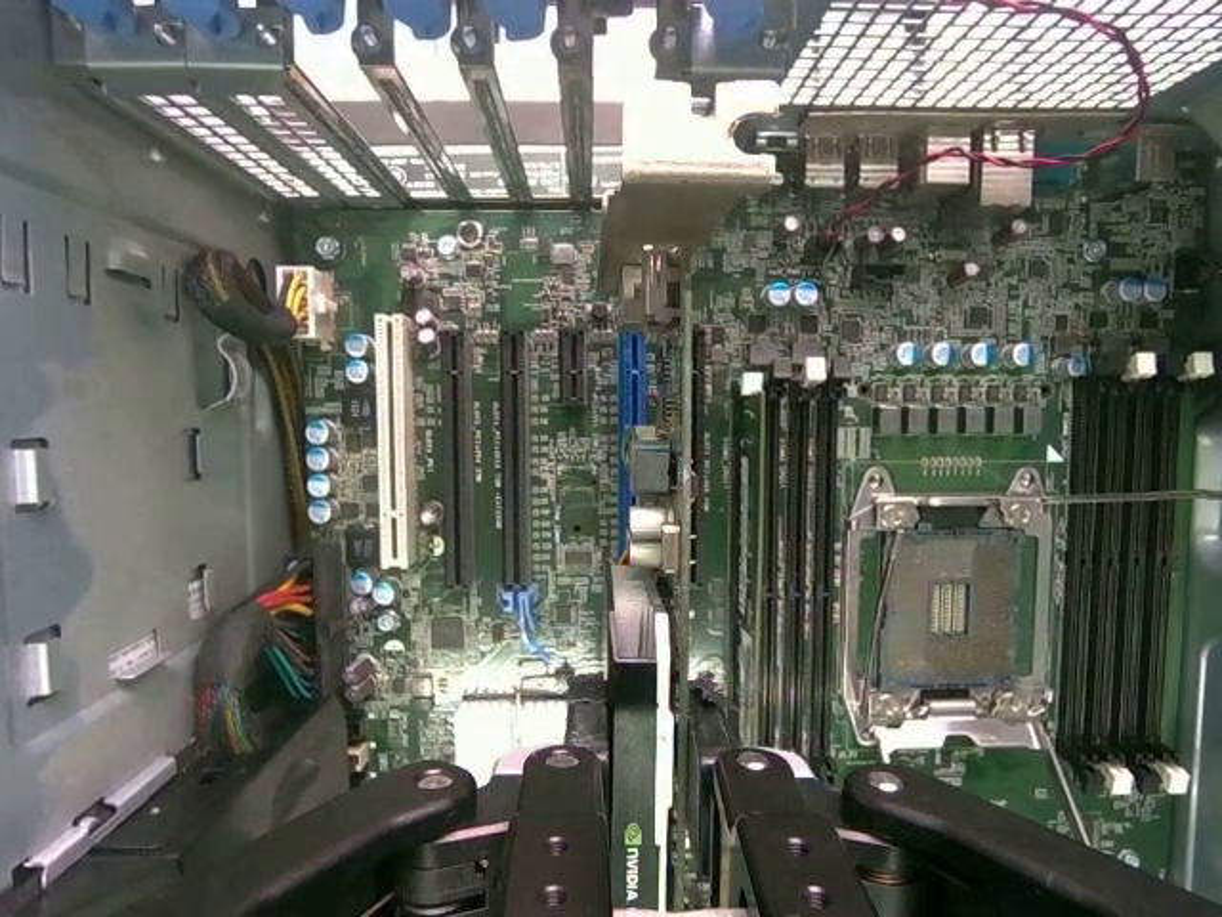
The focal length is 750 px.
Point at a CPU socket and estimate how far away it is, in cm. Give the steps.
Pixel: (948, 572)
Edges: (944, 744), (947, 494)
Size in the image = √((947 − 944)² + (744 − 494)²) = 250 px
Physical size ≈ 9.0 cm
Distance = focal length × physical size / size in the image = 750 × 9.0 / 250 = 27.0 cm
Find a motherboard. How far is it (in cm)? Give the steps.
Pixel: (892, 392)
Edges: (346, 563), (1187, 517)
Size in the image = √((1187 − 346)² + (563 − 517)²) = 842 px
Physical size ≈ 30.6 cm
Distance = focal length × physical size / size in the image = 750 × 30.6 / 842 = 27.3 cm
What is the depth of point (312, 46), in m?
0.153
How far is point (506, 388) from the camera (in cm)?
26.2
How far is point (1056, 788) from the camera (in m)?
0.279
